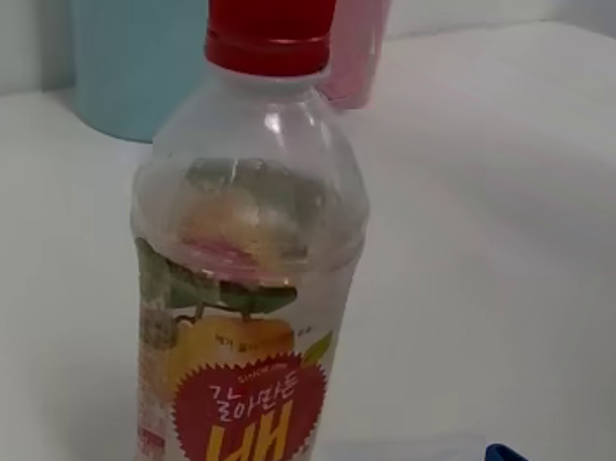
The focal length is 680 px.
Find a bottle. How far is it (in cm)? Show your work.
Location: (249, 231)
Opposite edges: (139, 268), (353, 268)
Apparent size = 353 - 139 = 214 px
Actual size ≈ 5.9 cm
Depth = focal length · actual size / apparent size = 680 · 5.9 / 214 = 18.7 cm
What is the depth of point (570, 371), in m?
0.37
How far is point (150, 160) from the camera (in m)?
0.19
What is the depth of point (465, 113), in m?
0.69
